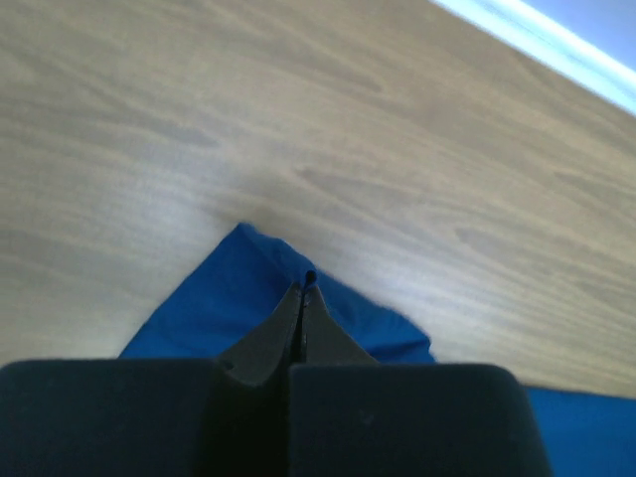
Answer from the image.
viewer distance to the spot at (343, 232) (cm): 26.1
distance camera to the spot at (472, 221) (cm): 28.0
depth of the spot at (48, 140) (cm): 22.3
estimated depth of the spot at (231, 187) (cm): 24.5
